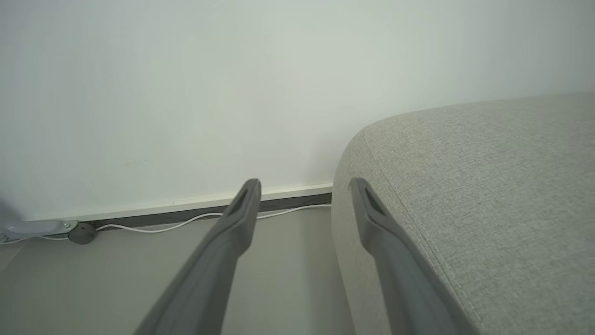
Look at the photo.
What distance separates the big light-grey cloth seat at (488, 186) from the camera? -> Maybe 17.5cm.
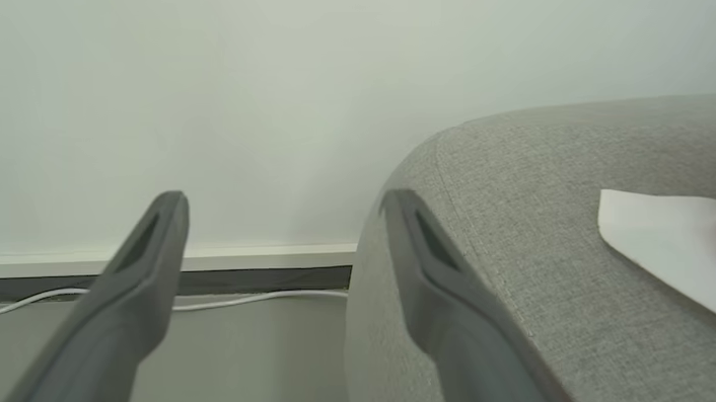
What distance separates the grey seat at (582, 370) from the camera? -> Maybe 18.2cm.
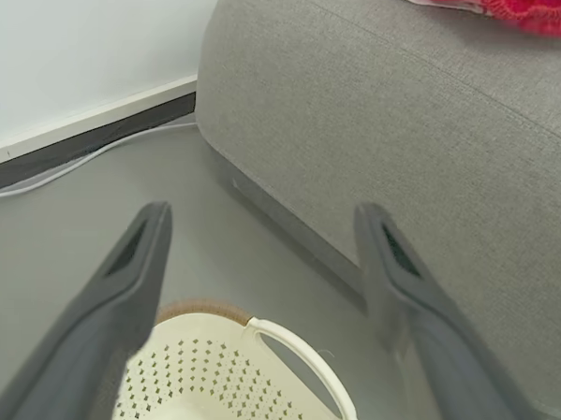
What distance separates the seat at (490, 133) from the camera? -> Maybe 33.5cm.
